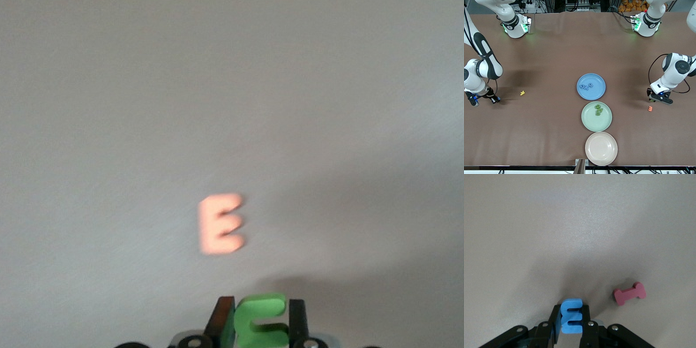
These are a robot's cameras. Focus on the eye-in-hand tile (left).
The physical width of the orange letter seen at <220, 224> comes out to 26 mm.
